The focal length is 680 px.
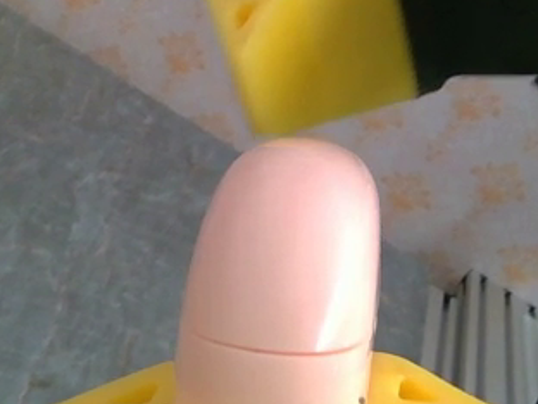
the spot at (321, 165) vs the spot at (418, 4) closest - The spot at (321, 165).
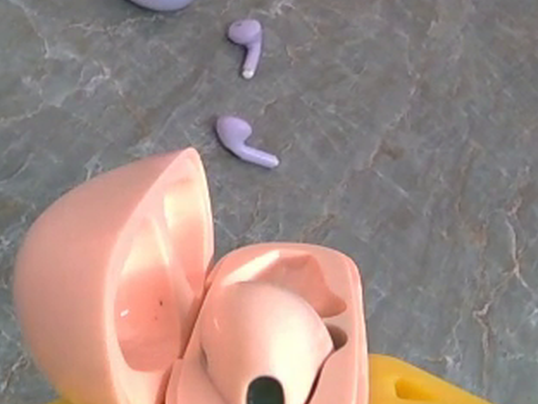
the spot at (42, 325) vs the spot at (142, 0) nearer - The spot at (42, 325).
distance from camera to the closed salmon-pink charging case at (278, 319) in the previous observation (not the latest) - 6 cm.
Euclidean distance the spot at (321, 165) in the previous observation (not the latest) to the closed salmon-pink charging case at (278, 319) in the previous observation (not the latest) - 2 cm.
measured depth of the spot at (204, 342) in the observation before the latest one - 7 cm.
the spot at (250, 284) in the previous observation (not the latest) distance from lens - 7 cm.
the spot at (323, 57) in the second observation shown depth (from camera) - 37 cm.
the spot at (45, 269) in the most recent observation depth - 7 cm.
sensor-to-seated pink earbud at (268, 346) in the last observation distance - 7 cm.
